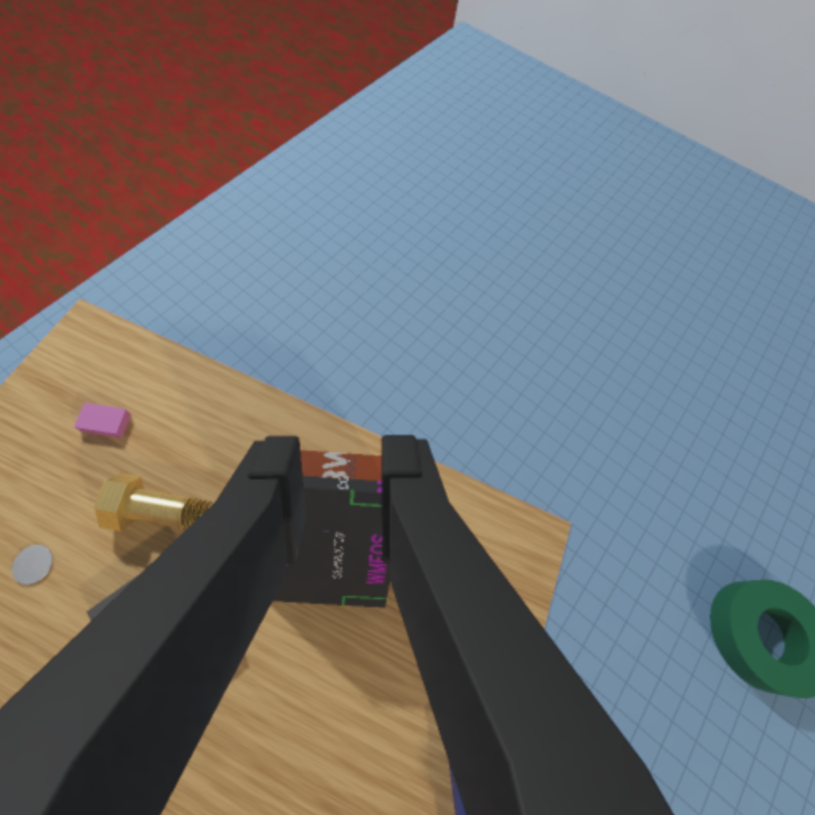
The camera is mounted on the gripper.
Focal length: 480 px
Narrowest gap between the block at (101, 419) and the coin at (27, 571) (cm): 7.8 cm
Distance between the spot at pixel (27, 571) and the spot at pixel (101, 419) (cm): 10.4 cm
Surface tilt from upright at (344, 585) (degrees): 27°
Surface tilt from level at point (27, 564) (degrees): 0°
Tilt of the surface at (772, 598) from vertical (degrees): 89°
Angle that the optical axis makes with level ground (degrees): 66°
